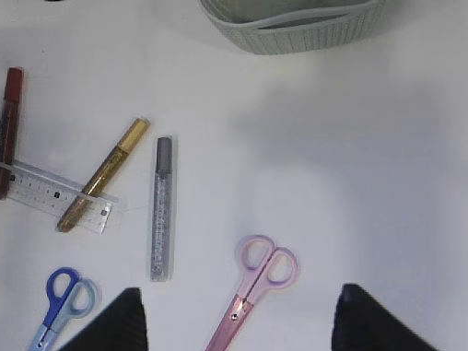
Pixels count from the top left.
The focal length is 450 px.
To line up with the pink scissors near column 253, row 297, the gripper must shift right.
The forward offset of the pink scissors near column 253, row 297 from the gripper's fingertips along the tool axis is 219 mm.
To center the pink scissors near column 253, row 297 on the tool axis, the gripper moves 18 mm to the right and 159 mm down.
